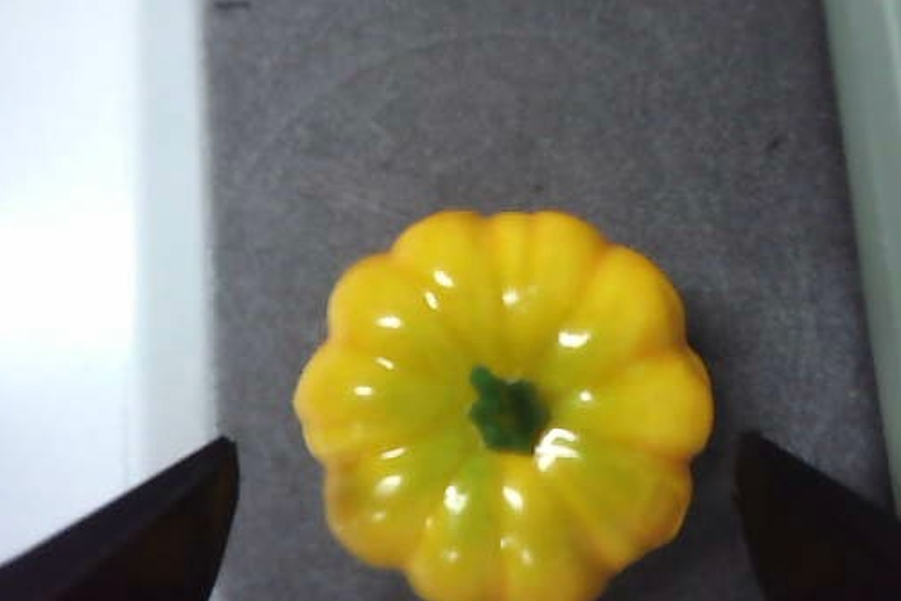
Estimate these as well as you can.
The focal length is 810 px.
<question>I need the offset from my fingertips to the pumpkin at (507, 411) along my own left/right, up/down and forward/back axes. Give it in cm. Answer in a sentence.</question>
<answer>The move that takes the tool tip to the pumpkin at (507, 411), in its own frame, is 0.2cm right, 0.3cm up and 1.0cm forward.</answer>
